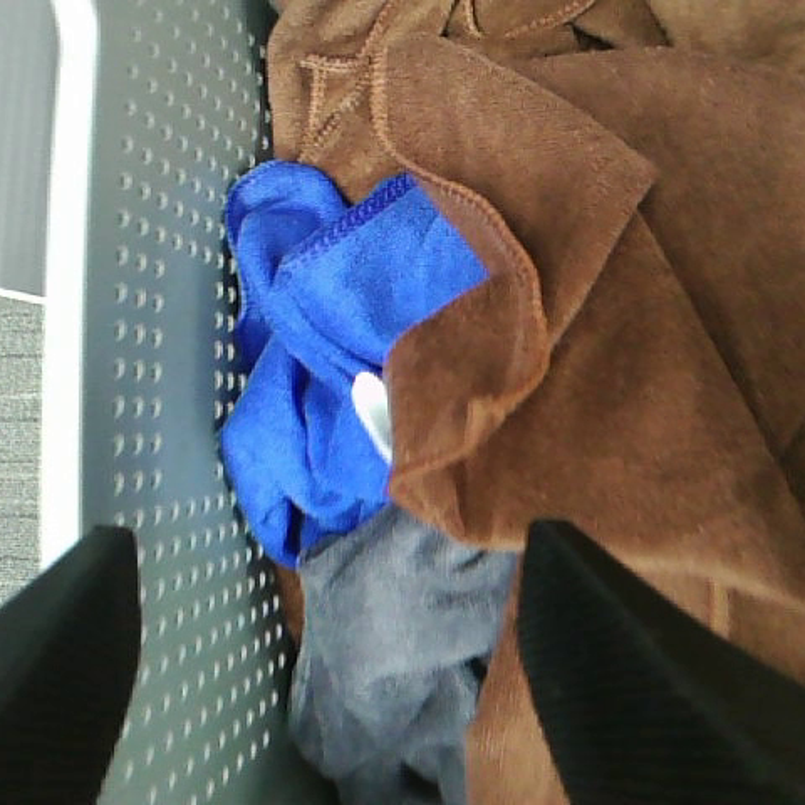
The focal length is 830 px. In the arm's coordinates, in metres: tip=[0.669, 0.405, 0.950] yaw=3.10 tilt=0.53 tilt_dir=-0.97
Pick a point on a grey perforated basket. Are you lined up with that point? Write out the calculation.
Grey perforated basket: pixel (178, 126)
Where the gripper would land: (441, 509)
Error right in the image ≈ -0.084 m
Error up in the image ≈ 0.111 m
Image right, in the arm's axes = (cos(yaw), sin(yaw)) = (cos(3.10), sin(3.10)) = (-0.999, 0.042)
Image up, in the arm's axes = (-sin(yaw), cos(yaw)) = (-0.042, -0.999)
Move = error right × image right + error up × image up = -0.084 × (-0.999, 0.042) + 0.111 × (-0.042, -0.999) = (0.079, -0.114) m
Target = tip + move = (0.669, 0.405) + (0.079, -0.114) = (0.748, 0.291) m
Distance to move = √(0.079² + (-0.114)²) = 0.139 m
Lined up (within 0.02 m)? 0.139 ≥ 0.02, so no
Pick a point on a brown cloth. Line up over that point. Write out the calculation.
Brown cloth: pixel (648, 381)
Where the gripper would land: (441, 509)
Error right in the image ≈ 0.050 m
Error up in the image ≈ 0.034 m
Image right, in the arm's axes = (cos(yaw), sin(yaw)) = (cos(3.10), sin(3.10)) = (-0.999, 0.042)
Image up, in the arm's axes = (-sin(yaw), cos(yaw)) = (-0.042, -0.999)
Move = error right × image right + error up × image up = 0.050 × (-0.999, 0.042) + 0.034 × (-0.042, -0.999) = (-0.051, -0.032) m
Target = tip + move = (0.669, 0.405) + (-0.051, -0.032) = (0.618, 0.373) m
Distance to move = √((-0.051)² + (-0.032)²) = 0.060 m
Lined up before the move (within 0.02 m)? 0.060 ≥ 0.02, so no
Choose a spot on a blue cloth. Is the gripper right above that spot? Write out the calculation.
Blue cloth: pixel (337, 277)
Where the gripper would land: (441, 509)
Error right in the image ≈ -0.038 m
Error up in the image ≈ 0.066 m
Image right, in the arm's axes = (cos(yaw), sin(yaw)) = (cos(3.10), sin(3.10)) = (-0.999, 0.042)
Image up, in the arm's axes = (-sin(yaw), cos(yaw)) = (-0.042, -0.999)
Move = error right × image right + error up × image up = -0.038 × (-0.999, 0.042) + 0.066 × (-0.042, -0.999) = (0.035, -0.068) m
Target = tip + move = (0.669, 0.405) + (0.035, -0.068) = (0.704, 0.337) m
Distance to move = √(0.035² + (-0.068)²) = 0.076 m
Lined up (within 0.02 m)? 0.076 ≥ 0.02, so no
